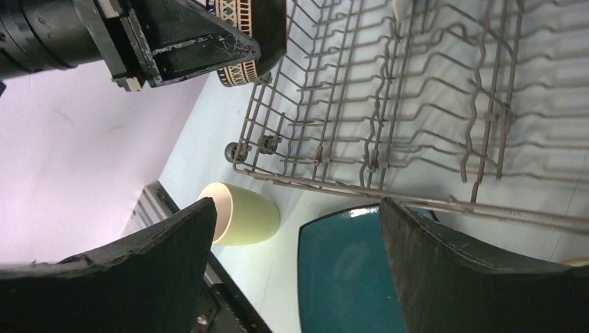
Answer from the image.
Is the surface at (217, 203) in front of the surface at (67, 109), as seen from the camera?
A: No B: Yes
B: Yes

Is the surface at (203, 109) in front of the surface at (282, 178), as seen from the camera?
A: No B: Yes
A: No

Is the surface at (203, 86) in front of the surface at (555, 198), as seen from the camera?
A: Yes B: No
B: No

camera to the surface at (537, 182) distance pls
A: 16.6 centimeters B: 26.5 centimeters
B: 26.5 centimeters

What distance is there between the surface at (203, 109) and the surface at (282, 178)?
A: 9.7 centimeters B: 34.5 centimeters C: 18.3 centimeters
B: 34.5 centimeters

